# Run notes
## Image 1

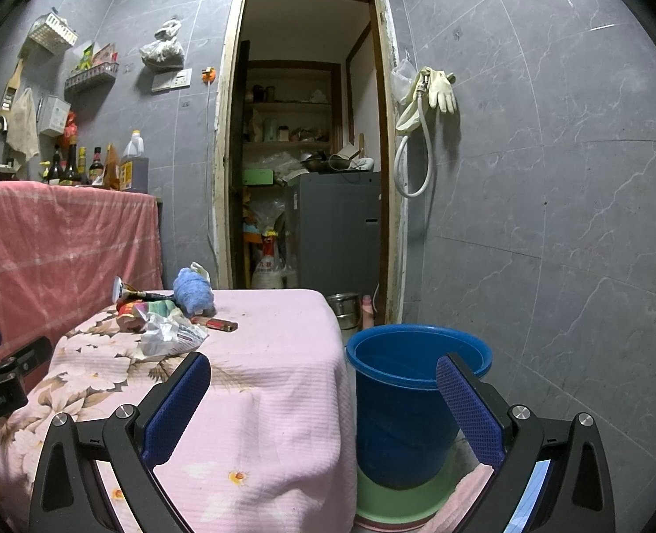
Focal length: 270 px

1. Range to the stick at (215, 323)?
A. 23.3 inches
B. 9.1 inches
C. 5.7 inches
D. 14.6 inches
D
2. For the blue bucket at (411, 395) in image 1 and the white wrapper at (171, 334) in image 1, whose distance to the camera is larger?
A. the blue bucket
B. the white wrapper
A
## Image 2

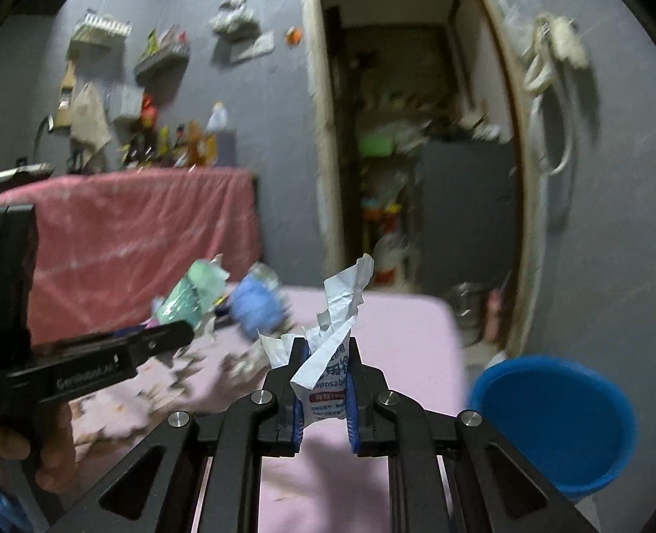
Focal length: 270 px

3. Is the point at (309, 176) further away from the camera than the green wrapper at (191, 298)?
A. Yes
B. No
A
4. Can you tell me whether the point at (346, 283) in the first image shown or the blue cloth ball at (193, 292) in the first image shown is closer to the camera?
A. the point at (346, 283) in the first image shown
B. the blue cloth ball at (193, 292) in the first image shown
B
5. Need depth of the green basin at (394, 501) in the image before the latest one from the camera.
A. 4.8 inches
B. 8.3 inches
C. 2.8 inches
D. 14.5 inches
D
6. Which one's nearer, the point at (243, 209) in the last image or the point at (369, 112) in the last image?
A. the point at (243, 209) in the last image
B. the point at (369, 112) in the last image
A
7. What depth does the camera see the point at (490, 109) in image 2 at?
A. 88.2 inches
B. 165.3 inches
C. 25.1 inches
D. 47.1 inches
D
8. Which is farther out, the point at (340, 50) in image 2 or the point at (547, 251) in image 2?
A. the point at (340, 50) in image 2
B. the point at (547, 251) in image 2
A
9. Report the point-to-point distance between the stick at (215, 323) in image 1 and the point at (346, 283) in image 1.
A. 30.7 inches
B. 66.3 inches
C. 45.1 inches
C
